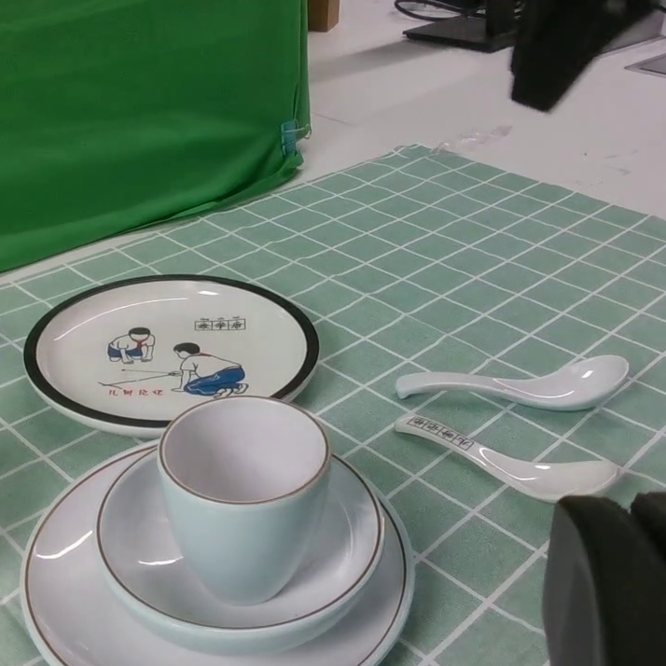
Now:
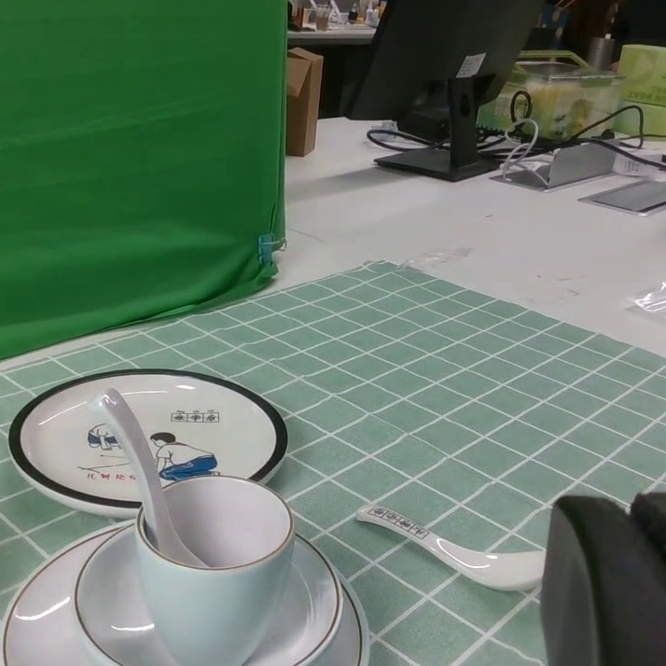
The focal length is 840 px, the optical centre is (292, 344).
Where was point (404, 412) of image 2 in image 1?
[442, 311]
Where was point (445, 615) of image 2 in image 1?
[493, 531]
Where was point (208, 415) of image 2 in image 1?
[234, 322]
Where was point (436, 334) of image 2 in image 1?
[474, 223]
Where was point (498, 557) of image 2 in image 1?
[549, 467]
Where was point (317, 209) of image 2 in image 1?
[343, 90]
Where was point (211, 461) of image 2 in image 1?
[238, 372]
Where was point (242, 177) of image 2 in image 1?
[260, 58]
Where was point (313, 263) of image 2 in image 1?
[341, 150]
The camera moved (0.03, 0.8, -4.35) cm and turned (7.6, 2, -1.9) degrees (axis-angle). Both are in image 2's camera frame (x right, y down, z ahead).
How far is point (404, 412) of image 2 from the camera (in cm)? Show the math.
Match in image 1: (442, 311)
Lens distortion: small
Without the rotation = (442, 311) rotated by (-7.6, -2, 1.9) degrees = (412, 427)
Disparity in y = 427 − 412 = 15 px
Pixels from centre = 427 − 344 = 83 px
Depth = (focal length × move down − pixels from centre × move ahead) / disparity = (840 × 0.8 − 83 × (-4.35)) / 15 = (672 − (-361.05)) / 15 = 1033.05 / 15 = 68.9 cm
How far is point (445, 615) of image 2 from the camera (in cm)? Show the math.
Match in image 1: (493, 531)
Lens distortion: small
Without the rotation = (493, 531) rotated by (-7.6, -2, 1.9) degrees = (461, 657)
Disparity in y = 657 − 615 = 42 px
Pixels from centre = 657 − 344 = 313 px
Depth = (focal length × move down − pixels from centre × move ahead) / disparity = (840 × 0.8 − 313 × (-4.35)) / 42 = (672 − (-1361.55)) / 42 = 2033.55 / 42 = 48.4 cm
